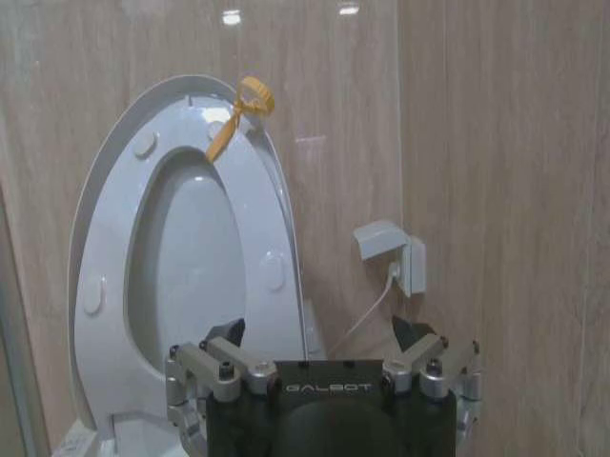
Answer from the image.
Not the pixel distance, the real one: how far is the wall socket at (406, 268) from the spot at pixel (565, 128) in m? 0.379 metres
what is distance of the spot at pixel (437, 220) to the camera
I need it in m. 0.611 metres
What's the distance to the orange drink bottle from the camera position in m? not in view
